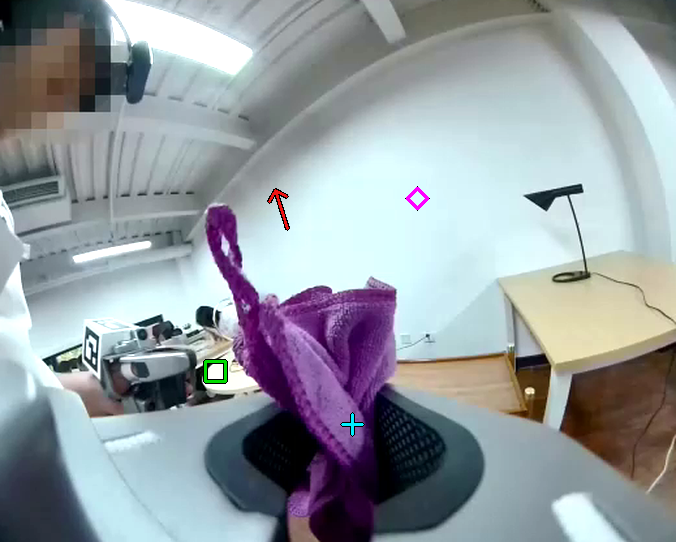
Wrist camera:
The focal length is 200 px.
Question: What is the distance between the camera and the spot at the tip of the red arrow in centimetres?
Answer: 206.0 centimeters

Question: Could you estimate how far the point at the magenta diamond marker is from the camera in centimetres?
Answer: 131.3 centimeters

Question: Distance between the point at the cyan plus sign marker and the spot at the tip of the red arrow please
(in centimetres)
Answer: 232.0 centimeters

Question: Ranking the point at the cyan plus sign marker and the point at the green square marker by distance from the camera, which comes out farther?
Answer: the point at the green square marker

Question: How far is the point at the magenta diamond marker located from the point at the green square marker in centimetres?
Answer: 178.3 centimeters

